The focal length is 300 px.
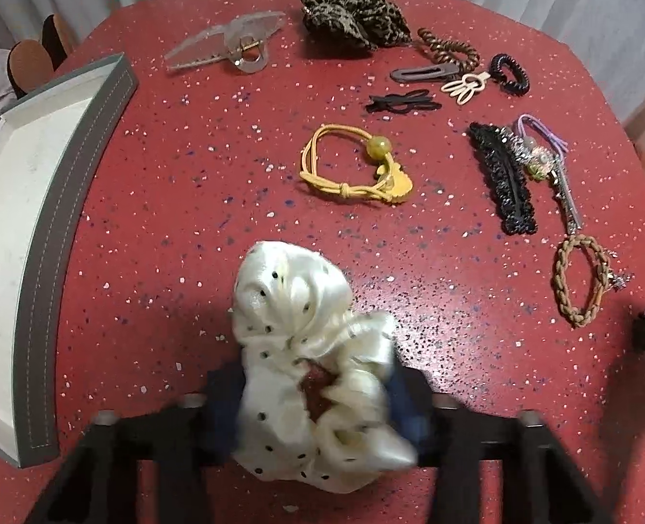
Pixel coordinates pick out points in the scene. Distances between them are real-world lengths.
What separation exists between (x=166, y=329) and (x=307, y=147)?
0.108m

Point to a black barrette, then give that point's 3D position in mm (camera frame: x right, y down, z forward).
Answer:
(505, 178), at (97, -45, 134)

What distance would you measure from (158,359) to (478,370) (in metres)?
0.139

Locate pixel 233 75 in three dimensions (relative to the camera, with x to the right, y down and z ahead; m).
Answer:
(-0.059, -0.124, 0.165)

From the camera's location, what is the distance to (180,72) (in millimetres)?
168

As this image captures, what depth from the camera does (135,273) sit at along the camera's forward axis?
0.123 m

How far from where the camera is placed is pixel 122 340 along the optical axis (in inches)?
4.45

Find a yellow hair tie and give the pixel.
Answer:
(355, 168)

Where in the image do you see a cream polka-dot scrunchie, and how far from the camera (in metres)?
(306, 324), 0.095 metres

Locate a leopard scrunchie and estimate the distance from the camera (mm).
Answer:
(350, 13), 149 mm

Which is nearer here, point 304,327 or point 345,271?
point 304,327

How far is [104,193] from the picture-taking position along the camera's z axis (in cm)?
13.7

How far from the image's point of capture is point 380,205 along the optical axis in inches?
5.30

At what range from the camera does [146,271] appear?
123mm

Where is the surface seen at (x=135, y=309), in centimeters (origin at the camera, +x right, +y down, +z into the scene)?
(-8.6, 2.2, 11.8)

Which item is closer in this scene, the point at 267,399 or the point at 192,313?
the point at 267,399

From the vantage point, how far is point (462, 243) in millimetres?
130

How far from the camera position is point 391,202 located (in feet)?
0.443

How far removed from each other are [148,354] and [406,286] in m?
0.117

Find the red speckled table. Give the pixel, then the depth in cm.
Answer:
(200,188), 13.7 cm

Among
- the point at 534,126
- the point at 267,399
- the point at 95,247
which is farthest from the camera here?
the point at 534,126

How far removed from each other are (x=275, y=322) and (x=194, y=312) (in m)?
0.047
